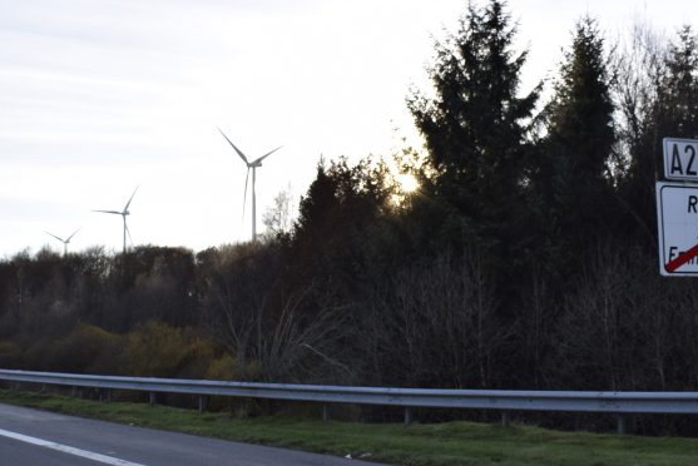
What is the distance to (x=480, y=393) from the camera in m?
14.6

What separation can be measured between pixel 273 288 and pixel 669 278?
2323cm

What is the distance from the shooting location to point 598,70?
36.8 meters

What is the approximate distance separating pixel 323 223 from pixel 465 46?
1412cm

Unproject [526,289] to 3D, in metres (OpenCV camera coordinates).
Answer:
(5.19, 1.67, 27.79)

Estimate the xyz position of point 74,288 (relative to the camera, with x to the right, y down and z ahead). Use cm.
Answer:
(-2350, 482, 7673)

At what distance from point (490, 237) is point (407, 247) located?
2.63 metres

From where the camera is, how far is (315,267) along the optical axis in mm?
40094

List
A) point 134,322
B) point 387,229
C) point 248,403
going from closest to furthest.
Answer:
1. point 248,403
2. point 387,229
3. point 134,322

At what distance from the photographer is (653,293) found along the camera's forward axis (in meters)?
21.7

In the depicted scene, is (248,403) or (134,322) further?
(134,322)

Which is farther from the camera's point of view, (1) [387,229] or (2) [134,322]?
(2) [134,322]

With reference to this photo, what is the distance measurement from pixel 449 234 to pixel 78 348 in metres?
20.7

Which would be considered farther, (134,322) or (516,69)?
(134,322)

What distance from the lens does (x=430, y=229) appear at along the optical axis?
1188 inches

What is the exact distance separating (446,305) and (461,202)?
9348mm

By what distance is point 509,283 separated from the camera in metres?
29.4

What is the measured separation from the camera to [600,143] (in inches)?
1438

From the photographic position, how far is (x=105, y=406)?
21.1 m

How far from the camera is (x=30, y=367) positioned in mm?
44510

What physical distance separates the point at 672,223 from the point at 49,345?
1518 inches

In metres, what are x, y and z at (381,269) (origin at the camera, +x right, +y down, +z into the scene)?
(1.02, 1.18, 29.75)

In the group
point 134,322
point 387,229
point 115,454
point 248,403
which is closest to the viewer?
point 115,454
